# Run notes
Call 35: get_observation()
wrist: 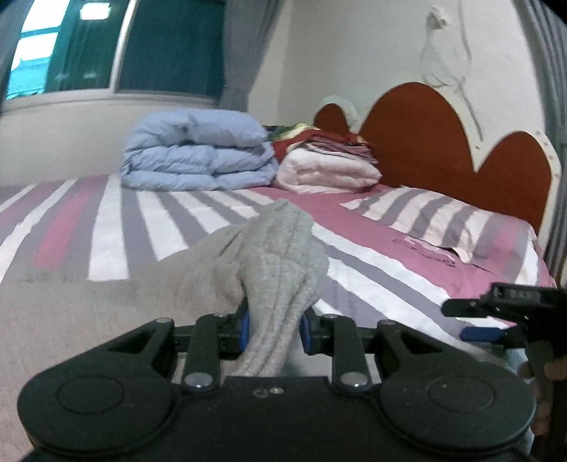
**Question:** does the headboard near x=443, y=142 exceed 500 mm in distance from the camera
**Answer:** Yep.

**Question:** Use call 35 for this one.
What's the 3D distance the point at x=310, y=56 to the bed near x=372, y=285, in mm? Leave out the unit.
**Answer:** 1779

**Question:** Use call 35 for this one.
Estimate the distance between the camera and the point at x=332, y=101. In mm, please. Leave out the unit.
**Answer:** 1378

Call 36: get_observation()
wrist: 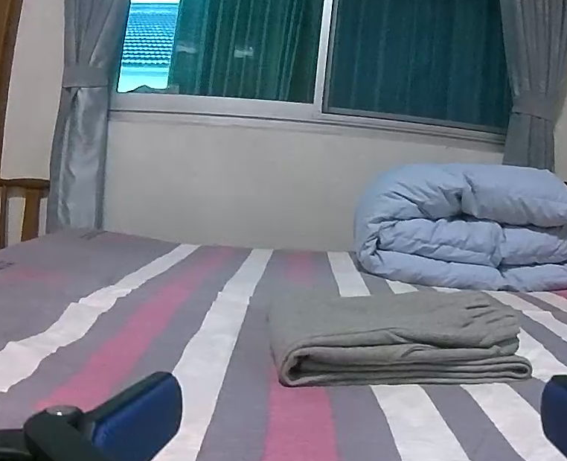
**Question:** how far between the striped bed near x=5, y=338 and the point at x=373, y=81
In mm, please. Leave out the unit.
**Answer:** 1777

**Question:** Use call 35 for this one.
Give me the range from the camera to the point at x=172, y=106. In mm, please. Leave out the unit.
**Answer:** 1458

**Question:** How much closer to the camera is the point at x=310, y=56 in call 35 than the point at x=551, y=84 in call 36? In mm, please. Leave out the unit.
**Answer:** 433

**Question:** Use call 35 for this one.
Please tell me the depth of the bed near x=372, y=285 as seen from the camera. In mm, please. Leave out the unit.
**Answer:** 349

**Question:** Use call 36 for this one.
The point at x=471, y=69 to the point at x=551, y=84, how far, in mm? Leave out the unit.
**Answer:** 332

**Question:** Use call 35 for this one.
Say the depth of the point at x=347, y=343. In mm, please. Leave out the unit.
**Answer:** 83

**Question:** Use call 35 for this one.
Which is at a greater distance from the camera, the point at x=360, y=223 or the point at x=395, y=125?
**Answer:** point at x=395, y=125

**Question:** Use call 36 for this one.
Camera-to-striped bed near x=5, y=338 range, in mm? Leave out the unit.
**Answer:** 591

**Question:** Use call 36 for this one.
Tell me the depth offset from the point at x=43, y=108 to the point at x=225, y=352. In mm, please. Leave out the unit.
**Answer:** -1340

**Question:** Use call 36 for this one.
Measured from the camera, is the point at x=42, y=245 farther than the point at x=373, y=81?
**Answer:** Nope.

